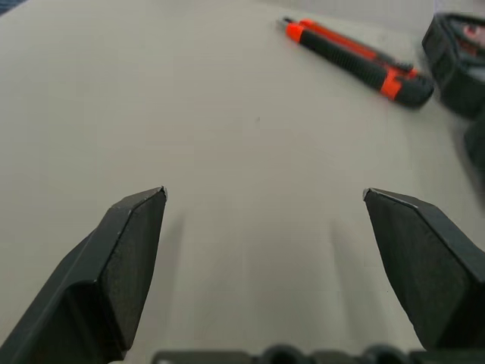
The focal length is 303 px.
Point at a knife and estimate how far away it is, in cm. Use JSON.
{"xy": [356, 65], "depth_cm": 24.1}
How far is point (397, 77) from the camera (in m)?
0.226
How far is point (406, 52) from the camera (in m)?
0.302
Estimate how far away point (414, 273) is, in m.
0.074
